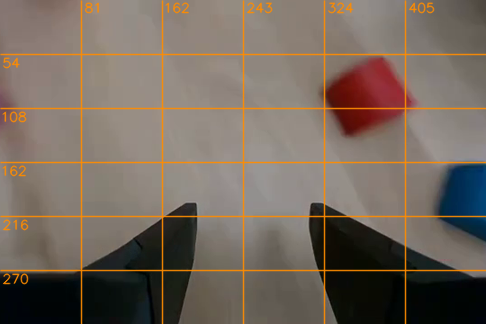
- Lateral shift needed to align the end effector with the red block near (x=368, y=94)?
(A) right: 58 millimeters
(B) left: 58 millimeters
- (A) right: 58 millimeters
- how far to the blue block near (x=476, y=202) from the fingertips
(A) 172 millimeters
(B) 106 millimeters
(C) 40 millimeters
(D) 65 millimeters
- (B) 106 millimeters
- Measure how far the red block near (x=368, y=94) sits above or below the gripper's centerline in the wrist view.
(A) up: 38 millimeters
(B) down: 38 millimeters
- (A) up: 38 millimeters
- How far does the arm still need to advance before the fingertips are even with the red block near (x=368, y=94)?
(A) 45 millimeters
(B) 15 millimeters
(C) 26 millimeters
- (A) 45 millimeters
